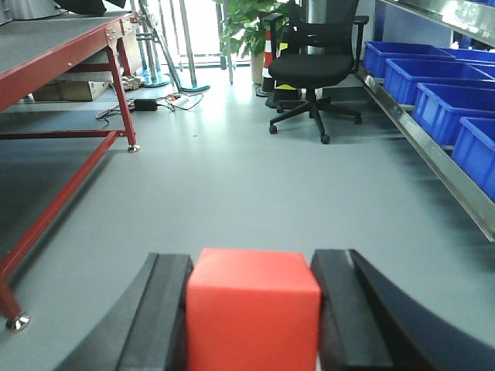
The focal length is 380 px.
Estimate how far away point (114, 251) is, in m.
1.613
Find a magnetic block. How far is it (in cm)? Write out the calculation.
Location: (253, 301)
Opposite edges: (186, 309), (319, 309)
Span in pixels = 319 − 186 = 133 px
Actual span ≈ 3.1 cm
Depth = focal length × actual span / span in pixels = 380 × 3.1 / 133 = 8.9 cm
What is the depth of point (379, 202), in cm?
181.7
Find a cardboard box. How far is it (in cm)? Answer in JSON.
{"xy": [88, 90], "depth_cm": 323.9}
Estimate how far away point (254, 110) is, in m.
2.903
